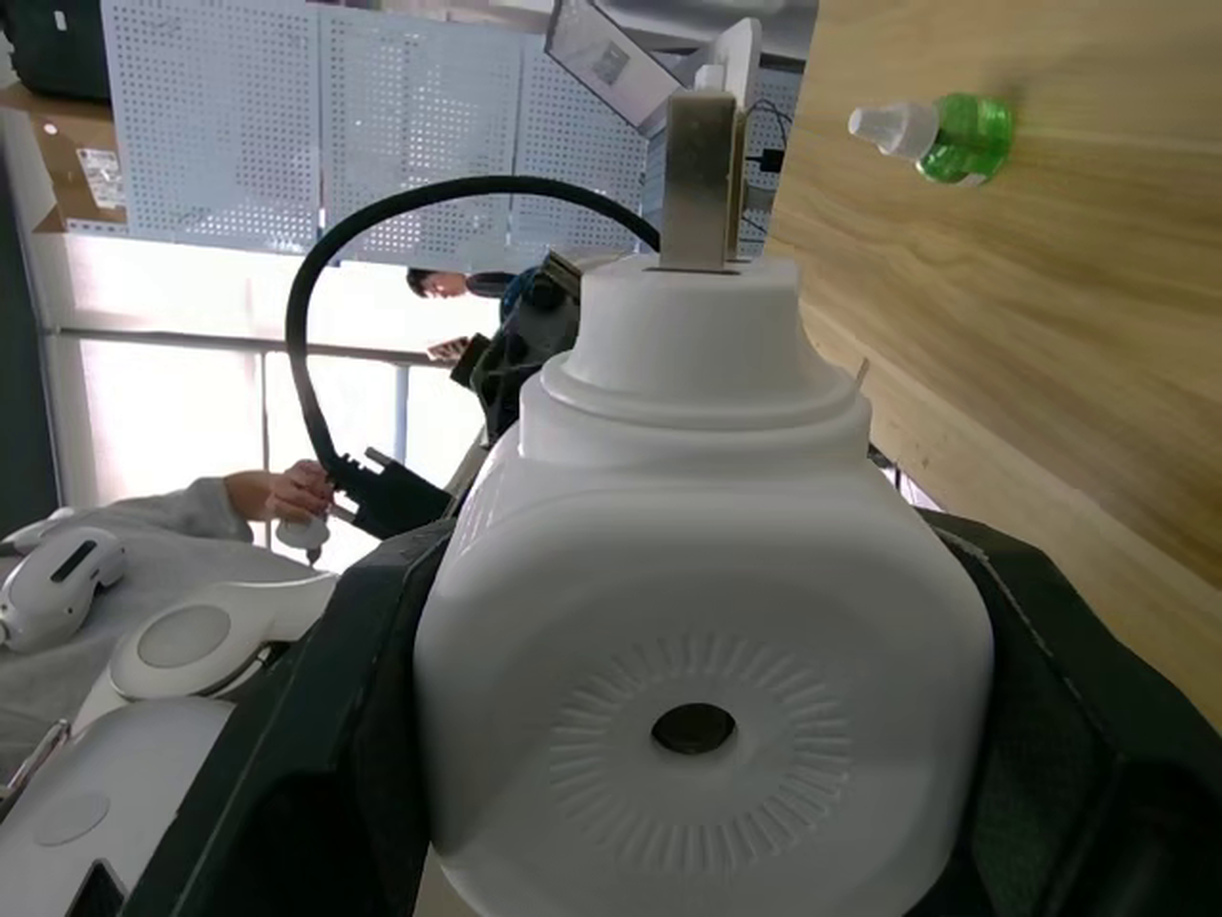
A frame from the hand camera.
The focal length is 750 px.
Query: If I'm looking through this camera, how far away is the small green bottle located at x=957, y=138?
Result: approximately 0.377 m
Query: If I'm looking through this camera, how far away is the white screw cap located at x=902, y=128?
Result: approximately 0.376 m
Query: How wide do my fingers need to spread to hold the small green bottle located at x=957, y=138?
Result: approximately 0.038 m
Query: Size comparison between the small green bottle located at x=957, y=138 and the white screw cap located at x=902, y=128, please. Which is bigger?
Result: the small green bottle
